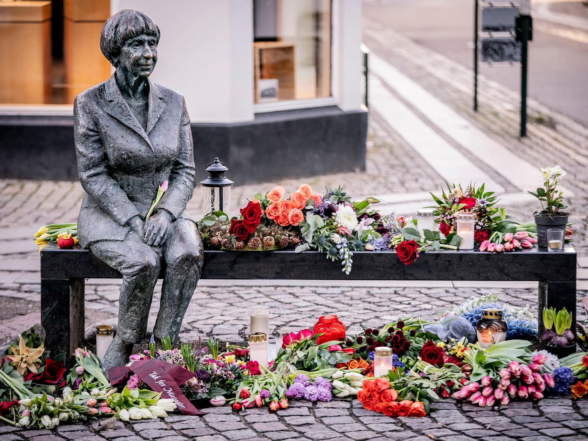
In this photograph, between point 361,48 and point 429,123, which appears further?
point 429,123

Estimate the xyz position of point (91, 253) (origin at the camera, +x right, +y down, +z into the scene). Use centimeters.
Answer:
(-118, 19, 510)

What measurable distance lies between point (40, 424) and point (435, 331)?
2345mm

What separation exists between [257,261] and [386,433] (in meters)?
1.36

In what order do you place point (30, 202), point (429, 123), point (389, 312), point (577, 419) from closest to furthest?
point (577, 419) → point (389, 312) → point (30, 202) → point (429, 123)

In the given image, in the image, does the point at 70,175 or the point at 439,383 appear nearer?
the point at 439,383

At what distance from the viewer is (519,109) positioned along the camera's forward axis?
14545 mm

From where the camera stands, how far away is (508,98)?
1556 cm

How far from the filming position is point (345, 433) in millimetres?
4337

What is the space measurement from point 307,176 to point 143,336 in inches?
233

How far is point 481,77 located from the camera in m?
18.1

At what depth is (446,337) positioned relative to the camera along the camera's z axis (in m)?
5.28

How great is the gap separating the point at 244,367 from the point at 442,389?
3.63ft

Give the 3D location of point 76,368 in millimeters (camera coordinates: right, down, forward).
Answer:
(-1215, 824, 4870)

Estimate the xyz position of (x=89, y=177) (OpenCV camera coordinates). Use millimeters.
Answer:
(-1179, -246, 5039)

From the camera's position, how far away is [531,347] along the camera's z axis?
5322 mm

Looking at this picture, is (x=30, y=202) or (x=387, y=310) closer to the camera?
(x=387, y=310)

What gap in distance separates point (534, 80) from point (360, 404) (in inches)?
544

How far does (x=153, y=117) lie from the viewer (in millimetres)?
5087

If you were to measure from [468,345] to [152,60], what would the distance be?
2.44m

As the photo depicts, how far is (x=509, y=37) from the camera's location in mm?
13583

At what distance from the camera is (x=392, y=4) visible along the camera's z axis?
3436 cm

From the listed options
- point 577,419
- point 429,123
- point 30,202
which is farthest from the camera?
point 429,123
